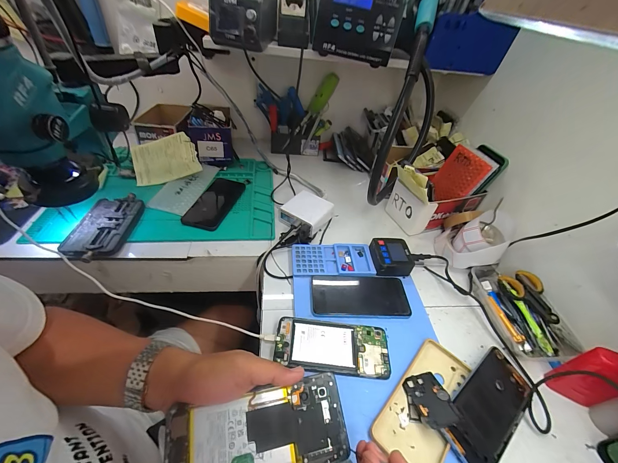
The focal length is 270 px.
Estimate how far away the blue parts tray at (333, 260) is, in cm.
50.1
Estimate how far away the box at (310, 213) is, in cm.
57.2
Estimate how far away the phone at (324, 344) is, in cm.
38.6
